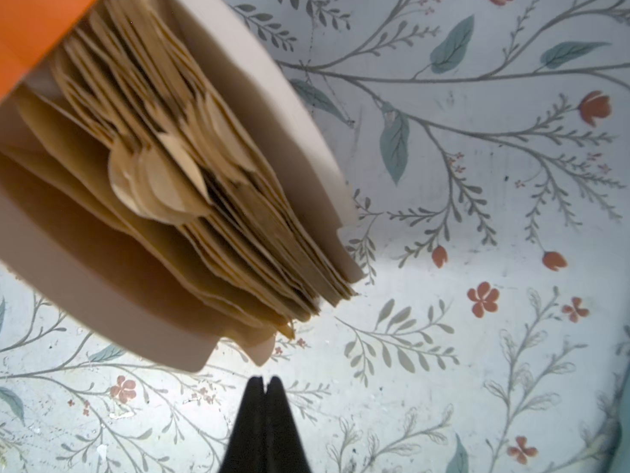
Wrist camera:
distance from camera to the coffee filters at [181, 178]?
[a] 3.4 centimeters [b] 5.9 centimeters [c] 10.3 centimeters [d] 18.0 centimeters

[b] 5.9 centimeters

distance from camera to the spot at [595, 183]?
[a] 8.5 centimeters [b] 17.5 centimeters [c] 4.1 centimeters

[b] 17.5 centimeters

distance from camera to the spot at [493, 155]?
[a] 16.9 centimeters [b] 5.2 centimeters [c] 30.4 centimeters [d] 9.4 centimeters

[a] 16.9 centimeters

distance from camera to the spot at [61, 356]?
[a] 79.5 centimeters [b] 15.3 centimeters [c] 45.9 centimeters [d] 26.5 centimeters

[b] 15.3 centimeters

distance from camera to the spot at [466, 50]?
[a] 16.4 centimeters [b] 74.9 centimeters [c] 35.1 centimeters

[a] 16.4 centimeters

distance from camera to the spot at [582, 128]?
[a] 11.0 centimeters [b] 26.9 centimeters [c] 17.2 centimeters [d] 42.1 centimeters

[c] 17.2 centimeters

